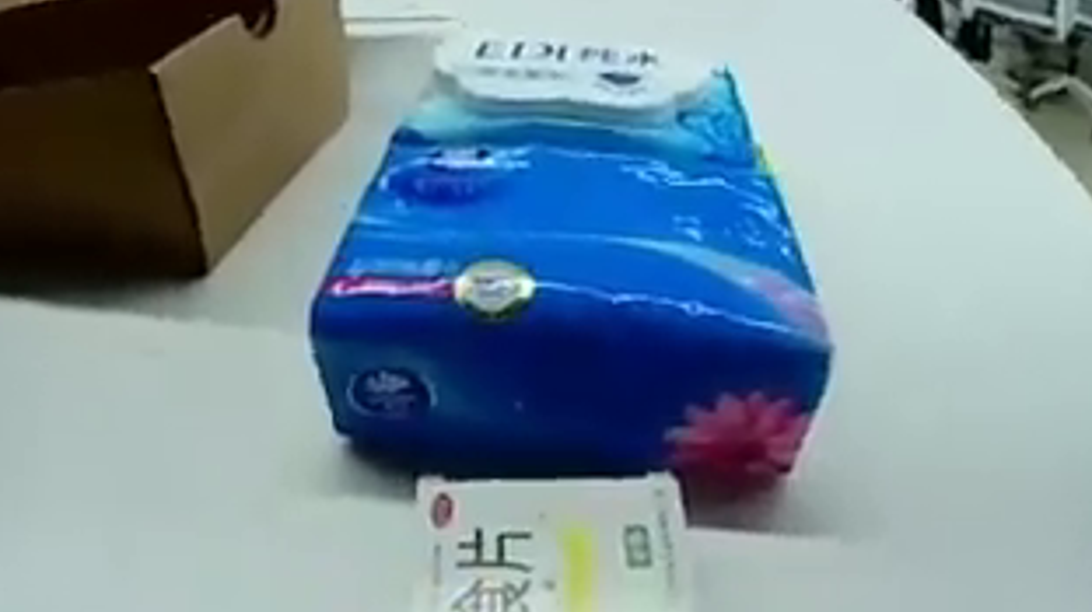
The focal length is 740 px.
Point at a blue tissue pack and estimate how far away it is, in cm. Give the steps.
Pixel: (565, 292)
Edges: (318, 294), (811, 276)
Size in the image = √((811 - 318)² + (294 - 276)²) = 493 px
True size ≈ 13.1 cm
Distance = focal length · true size / size in the image = 740 · 13.1 / 493 = 19.7 cm
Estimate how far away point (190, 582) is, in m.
0.186
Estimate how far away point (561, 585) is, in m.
0.157
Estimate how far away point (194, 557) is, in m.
0.193
